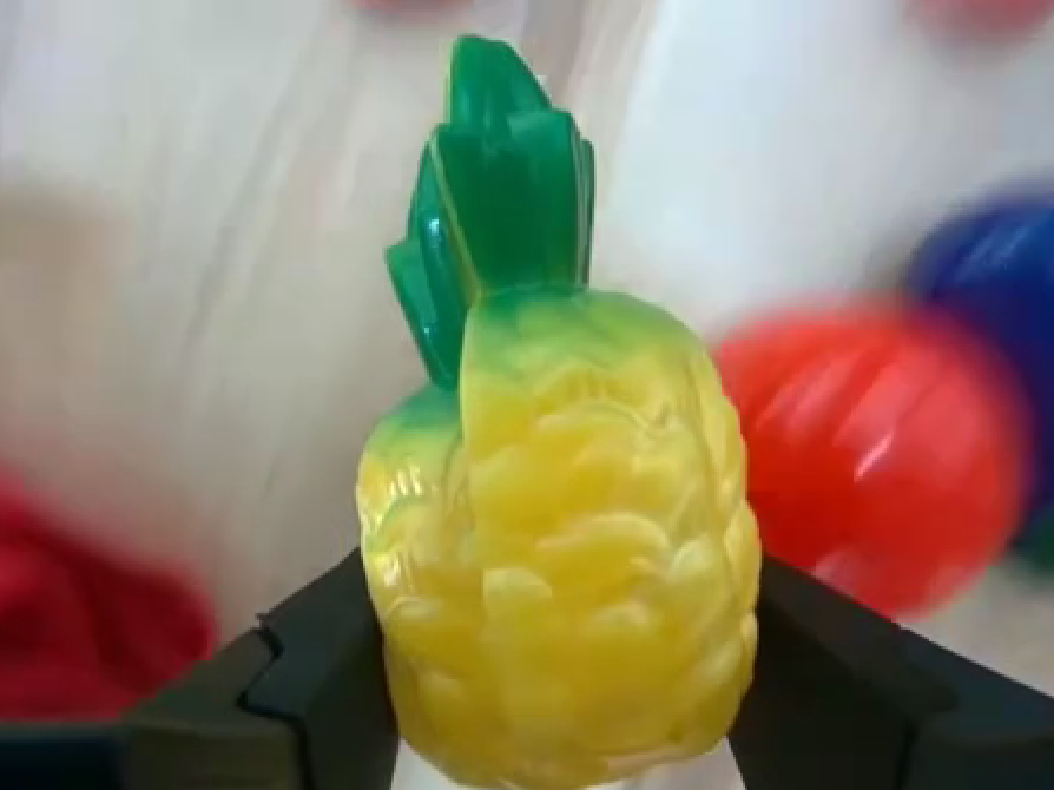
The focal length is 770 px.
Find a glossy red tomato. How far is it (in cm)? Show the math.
Pixel: (878, 404)
Edges: (851, 313), (919, 612)
Size in the image = √((919 − 851)² + (612 − 313)²) = 307 px
Actual size ≈ 5.5 cm
Distance = focal length × actual size / size in the image = 770 × 5.5 / 307 = 13.8 cm
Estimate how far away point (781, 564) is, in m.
0.092
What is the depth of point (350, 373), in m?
0.178
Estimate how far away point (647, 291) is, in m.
0.173
